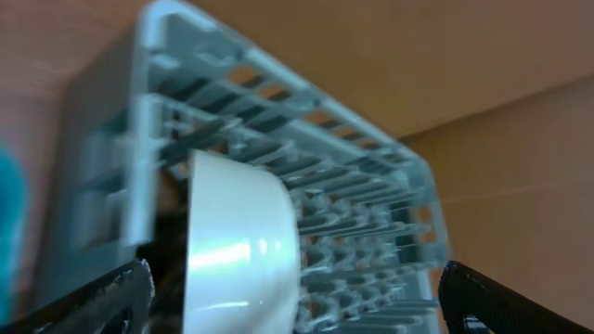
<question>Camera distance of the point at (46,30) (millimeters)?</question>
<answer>203</answer>
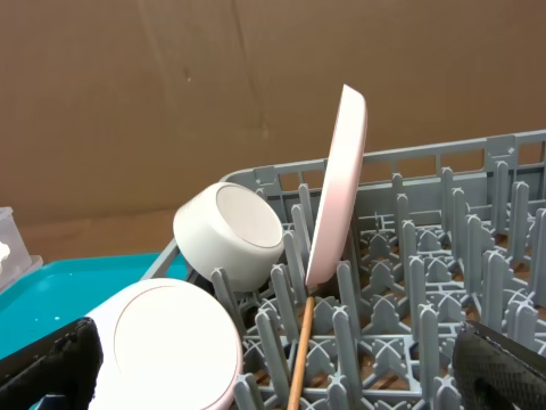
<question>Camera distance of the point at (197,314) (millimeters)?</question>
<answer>253</answer>
